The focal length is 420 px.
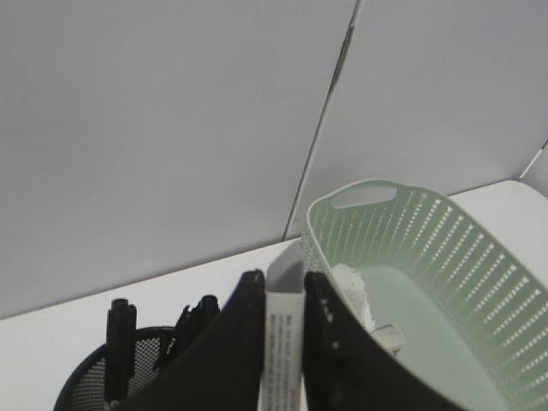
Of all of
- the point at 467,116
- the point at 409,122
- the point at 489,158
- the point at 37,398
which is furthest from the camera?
the point at 489,158

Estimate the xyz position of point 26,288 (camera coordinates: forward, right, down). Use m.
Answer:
(0.292, -0.170, 0.067)

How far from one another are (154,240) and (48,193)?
3.56 inches

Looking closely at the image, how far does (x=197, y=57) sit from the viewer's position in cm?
24.2

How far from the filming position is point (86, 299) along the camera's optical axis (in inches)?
12.66

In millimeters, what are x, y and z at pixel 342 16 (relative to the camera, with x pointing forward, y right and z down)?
(275, 44, -113)

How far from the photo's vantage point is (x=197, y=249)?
0.357 meters

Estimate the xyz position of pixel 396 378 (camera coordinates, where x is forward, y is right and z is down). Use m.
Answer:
(0.070, 0.020, 0.031)

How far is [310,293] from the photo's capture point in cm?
10.2

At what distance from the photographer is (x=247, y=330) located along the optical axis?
87mm

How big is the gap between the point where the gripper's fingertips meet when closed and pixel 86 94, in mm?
170

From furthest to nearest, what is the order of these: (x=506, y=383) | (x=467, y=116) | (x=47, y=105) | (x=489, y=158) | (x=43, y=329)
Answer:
(x=489, y=158) > (x=467, y=116) > (x=506, y=383) > (x=43, y=329) > (x=47, y=105)

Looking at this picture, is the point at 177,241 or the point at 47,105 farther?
the point at 177,241

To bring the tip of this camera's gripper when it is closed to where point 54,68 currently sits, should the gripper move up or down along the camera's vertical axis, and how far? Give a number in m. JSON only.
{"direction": "up", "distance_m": 0.095}

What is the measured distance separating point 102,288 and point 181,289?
0.060 m

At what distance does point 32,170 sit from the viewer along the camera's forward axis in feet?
0.780

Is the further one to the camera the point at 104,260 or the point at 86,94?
the point at 104,260

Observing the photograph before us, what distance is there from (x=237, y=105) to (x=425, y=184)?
288mm

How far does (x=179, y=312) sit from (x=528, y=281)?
261 mm

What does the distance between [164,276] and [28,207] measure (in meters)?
0.129

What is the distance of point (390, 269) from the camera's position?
1.318 feet

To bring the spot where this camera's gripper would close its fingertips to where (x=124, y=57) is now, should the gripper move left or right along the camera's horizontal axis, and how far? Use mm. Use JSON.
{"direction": "left", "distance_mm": 81}

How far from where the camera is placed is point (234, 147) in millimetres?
301

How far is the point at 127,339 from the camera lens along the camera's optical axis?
0.194 metres

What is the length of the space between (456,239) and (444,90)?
0.438 feet

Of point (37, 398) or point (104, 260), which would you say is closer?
point (37, 398)

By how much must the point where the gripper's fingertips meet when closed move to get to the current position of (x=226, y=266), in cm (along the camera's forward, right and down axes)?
(25.0, -4.5, 3.1)
